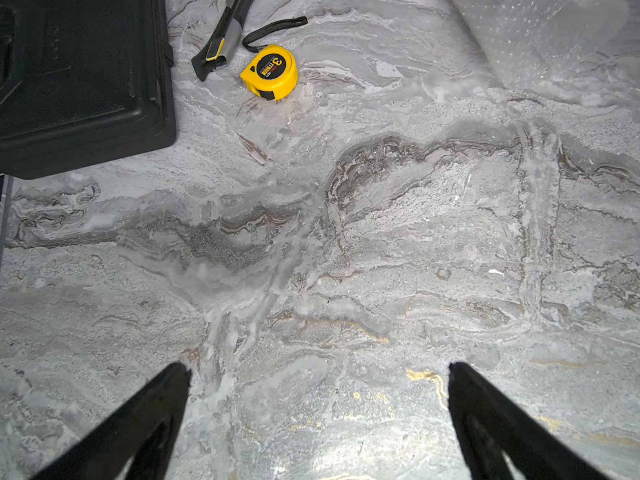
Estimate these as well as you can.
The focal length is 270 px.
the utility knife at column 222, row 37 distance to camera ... 0.33 m.
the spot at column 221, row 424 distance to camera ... 0.26 m.
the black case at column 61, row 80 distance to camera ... 0.28 m.
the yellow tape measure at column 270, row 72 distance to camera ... 0.31 m.
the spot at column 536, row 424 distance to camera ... 0.07 m.
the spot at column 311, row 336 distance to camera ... 0.27 m.
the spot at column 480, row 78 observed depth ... 0.32 m.
